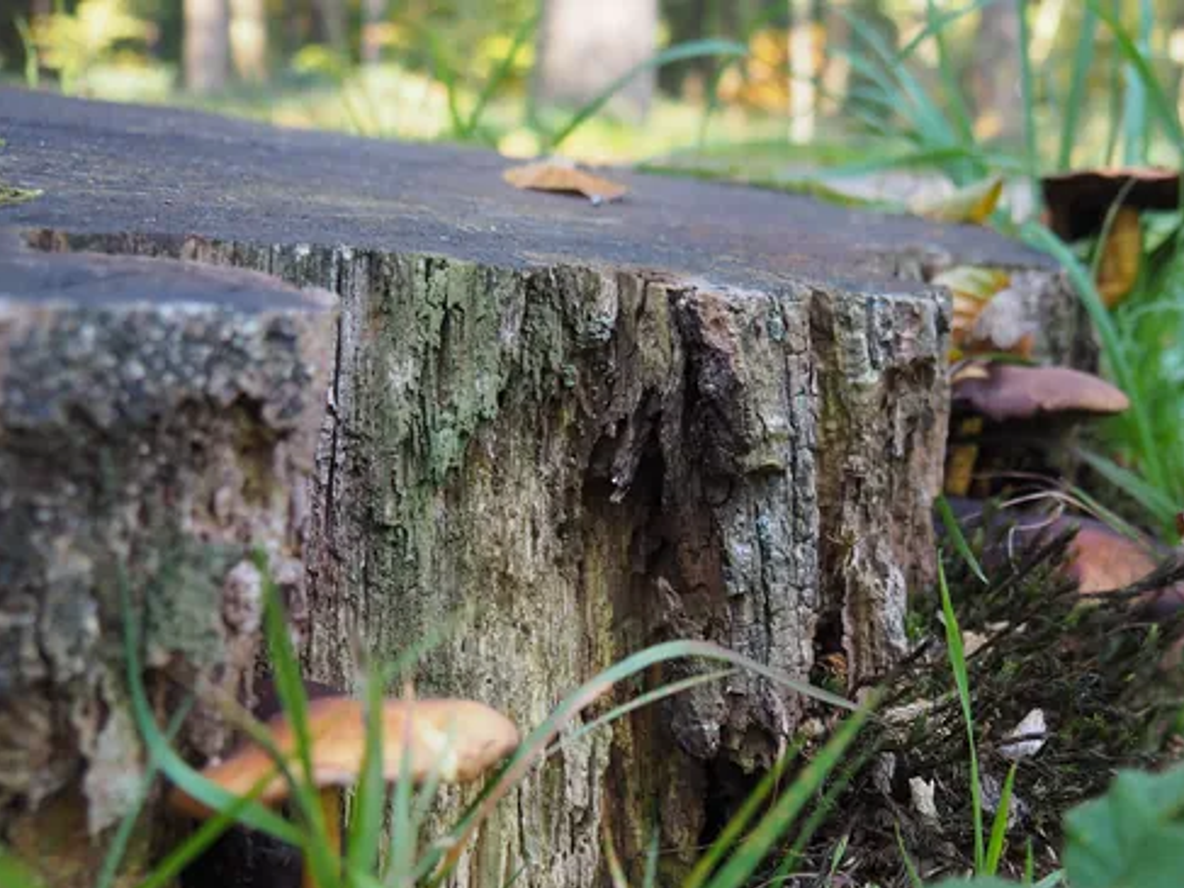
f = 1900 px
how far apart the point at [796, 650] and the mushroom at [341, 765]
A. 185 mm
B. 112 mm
A
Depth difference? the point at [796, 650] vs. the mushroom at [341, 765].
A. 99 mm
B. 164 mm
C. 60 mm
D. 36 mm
B
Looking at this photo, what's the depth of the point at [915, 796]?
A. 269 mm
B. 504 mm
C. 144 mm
B
